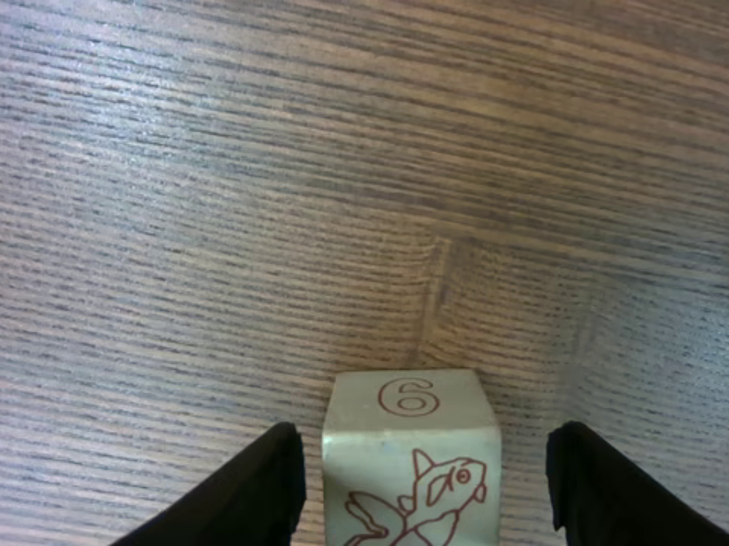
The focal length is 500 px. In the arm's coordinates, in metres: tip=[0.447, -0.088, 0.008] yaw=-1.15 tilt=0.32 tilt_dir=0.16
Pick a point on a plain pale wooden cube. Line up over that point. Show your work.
Plain pale wooden cube: at (410, 434)
Spot straight below the gripper: (430, 448)
Gap right in the picture ≈ -0.004 m
Gap up in the picture ≈ 0.008 m
Picture right, in the arm's axes = (cos(yaw), sin(yaw)) = (cos(-1.15), sin(-1.15)) = (0.408, -0.913)
Picture up, in the arm's axes = (-sin(yaw), cos(yaw)) = (0.913, 0.408)
Move = gap right × picture right + gap up × picture up = -0.004 × (0.408, -0.913) + 0.008 × (0.913, 0.408) = (0.006, 0.007) m
Target = tip + move = (0.447, -0.088) + (0.006, 0.007) = (0.453, -0.081) m
Distance to move = √(0.006² + 0.007²) = 0.009 m
Lined up already (within 0.02 m)? 0.009 < 0.02, so yes
